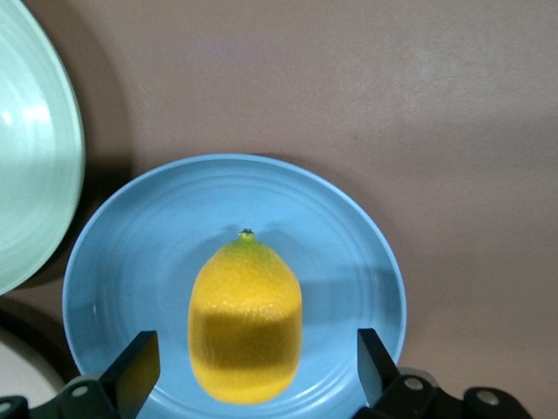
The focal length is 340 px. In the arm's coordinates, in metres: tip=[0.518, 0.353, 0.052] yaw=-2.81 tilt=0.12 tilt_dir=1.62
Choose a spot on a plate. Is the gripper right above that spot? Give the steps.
Plate: pixel (140, 252)
Going straight down, the gripper lands at: (258, 333)
Offset right in the image ≈ -0.072 m
Offset up in the image ≈ 0.028 m
Image right, in the arm's axes = (cos(yaw), sin(yaw)) = (cos(-2.81), sin(-2.81)) = (-0.946, -0.326)
Image up, in the arm's axes = (-sin(yaw), cos(yaw)) = (0.326, -0.946)
Move = offset right * image right + offset up * image up = -0.072 * (-0.946, -0.326) + 0.028 * (0.326, -0.946) = (0.077, -0.003) m
Target = tip + move = (0.518, 0.353) + (0.077, -0.003) = (0.595, 0.350) m
Length of the move = sqrt(0.077^2 + (-0.003)^2) = 0.077 m
Lined up (within 0.02 m)? 0.077 >= 0.02, so no
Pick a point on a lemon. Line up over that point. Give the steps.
Lemon: pixel (245, 313)
Going straight down, the gripper lands at: (258, 333)
Offset right in the image ≈ -0.005 m
Offset up in the image ≈ 0.016 m
Image right, in the arm's axes = (cos(yaw), sin(yaw)) = (cos(-2.81), sin(-2.81)) = (-0.946, -0.326)
Image up, in the arm's axes = (-sin(yaw), cos(yaw)) = (0.326, -0.946)
Move = offset right * image right + offset up * image up = -0.005 * (-0.946, -0.326) + 0.016 * (0.326, -0.946) = (0.010, -0.014) m
Target = tip + move = (0.518, 0.353) + (0.010, -0.014) = (0.528, 0.339) m
Length of the move = sqrt(0.010^2 + (-0.014)^2) = 0.017 m
Lined up before moving (within 0.02 m)? 0.017 < 0.02, so yes
